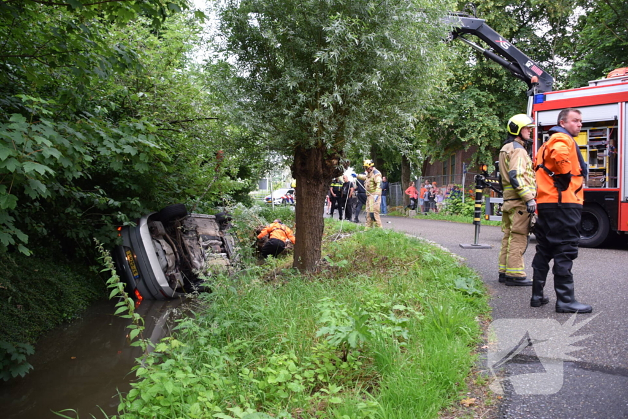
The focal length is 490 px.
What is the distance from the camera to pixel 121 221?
7965 millimetres

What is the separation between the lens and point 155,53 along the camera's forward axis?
9.80m

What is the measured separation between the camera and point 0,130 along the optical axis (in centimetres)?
406

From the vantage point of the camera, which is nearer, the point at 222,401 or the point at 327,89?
the point at 222,401

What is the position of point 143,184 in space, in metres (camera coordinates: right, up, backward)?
(-2.91, 0.43, -8.35)

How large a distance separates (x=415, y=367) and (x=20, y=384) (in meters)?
4.39

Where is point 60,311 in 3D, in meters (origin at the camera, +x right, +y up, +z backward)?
(-3.78, -1.52, -7.29)

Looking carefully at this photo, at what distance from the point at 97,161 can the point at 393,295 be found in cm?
456

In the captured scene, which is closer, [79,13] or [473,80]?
[79,13]

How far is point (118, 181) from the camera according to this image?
8.16m

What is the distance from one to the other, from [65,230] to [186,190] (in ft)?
7.23

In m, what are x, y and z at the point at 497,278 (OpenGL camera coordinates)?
(2.37, -0.89, -6.34)

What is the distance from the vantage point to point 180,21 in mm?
12352

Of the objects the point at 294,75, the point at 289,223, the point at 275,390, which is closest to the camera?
the point at 275,390

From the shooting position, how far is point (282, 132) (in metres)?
6.33

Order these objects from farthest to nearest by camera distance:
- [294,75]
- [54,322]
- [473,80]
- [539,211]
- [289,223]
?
[473,80], [289,223], [54,322], [294,75], [539,211]

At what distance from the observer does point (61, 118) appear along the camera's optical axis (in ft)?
19.0

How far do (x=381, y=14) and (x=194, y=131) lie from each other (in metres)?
4.19

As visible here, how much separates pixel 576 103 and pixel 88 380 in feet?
32.8

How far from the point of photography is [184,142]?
8.68 metres

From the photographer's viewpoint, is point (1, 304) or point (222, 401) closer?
point (222, 401)

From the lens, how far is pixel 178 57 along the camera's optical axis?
10766 millimetres

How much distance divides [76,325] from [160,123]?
3371mm
